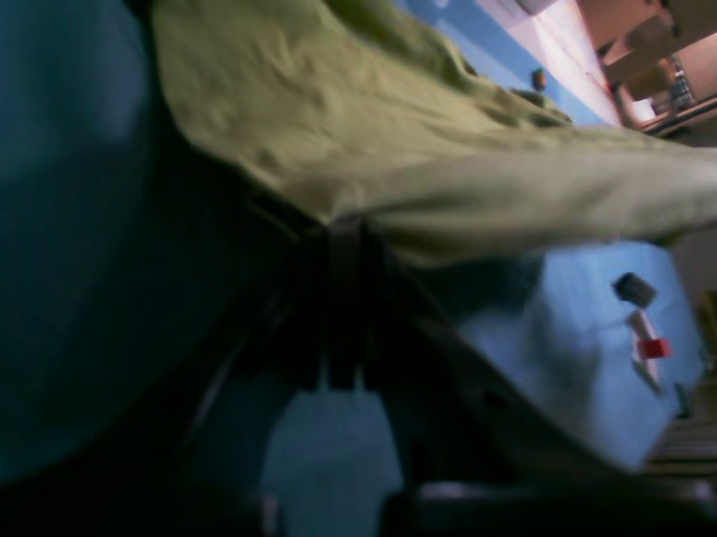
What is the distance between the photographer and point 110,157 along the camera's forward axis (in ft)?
0.556

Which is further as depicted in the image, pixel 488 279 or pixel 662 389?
pixel 662 389

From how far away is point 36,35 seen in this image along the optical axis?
16.1 cm

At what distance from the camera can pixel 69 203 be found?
15.5 cm

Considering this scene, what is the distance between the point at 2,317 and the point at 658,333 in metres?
0.870

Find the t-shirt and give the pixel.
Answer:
(415,148)

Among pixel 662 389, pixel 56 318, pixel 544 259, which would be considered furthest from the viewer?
pixel 662 389

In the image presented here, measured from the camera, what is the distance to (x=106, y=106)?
0.571 feet

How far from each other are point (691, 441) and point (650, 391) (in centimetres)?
25.2

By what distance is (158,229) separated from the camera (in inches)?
6.93

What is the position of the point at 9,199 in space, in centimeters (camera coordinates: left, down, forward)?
(12.7, -2.5, 14.1)

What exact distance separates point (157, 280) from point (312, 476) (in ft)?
0.389

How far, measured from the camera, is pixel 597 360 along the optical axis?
487 millimetres

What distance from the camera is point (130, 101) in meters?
0.182

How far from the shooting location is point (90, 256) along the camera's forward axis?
15.5 centimetres

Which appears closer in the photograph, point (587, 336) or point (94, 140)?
point (94, 140)

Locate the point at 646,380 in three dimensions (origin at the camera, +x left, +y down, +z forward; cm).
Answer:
(-41.5, 16.2, 59.9)

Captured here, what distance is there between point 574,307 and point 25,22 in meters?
0.528
